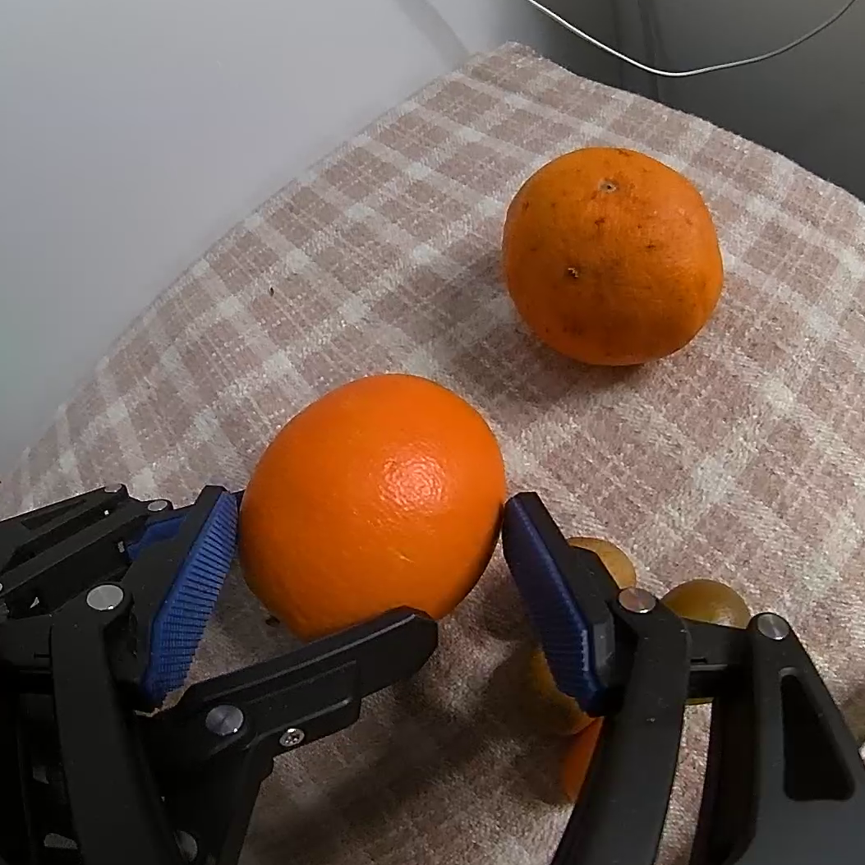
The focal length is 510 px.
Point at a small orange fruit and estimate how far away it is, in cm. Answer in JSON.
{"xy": [577, 756], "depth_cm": 8.7}
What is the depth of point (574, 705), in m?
0.093
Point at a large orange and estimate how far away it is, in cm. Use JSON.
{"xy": [372, 504], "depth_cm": 10.2}
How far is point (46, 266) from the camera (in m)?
0.232
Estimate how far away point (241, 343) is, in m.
0.219
